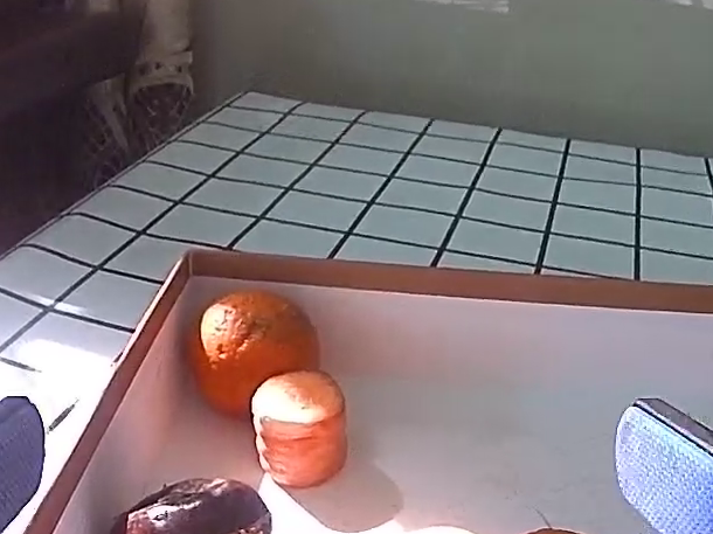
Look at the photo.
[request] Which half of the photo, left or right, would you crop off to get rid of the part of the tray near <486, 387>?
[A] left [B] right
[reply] B
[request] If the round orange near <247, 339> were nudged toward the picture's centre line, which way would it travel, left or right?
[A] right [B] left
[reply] A
